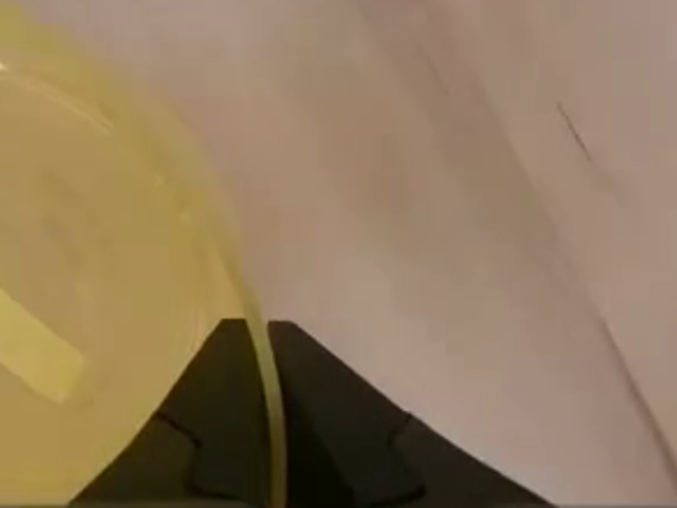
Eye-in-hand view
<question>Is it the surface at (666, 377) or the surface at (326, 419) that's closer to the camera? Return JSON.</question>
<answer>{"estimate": "surface at (326, 419)"}</answer>
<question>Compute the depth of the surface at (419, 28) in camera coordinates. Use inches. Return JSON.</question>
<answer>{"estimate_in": 7.5}</answer>
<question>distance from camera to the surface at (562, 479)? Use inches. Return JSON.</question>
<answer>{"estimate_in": 8.4}</answer>
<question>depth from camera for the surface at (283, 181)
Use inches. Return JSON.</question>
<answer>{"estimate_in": 7.9}</answer>
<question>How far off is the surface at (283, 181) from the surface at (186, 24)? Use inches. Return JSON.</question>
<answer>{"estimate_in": 1.9}</answer>
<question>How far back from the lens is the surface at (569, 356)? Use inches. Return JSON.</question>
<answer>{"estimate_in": 8.1}</answer>
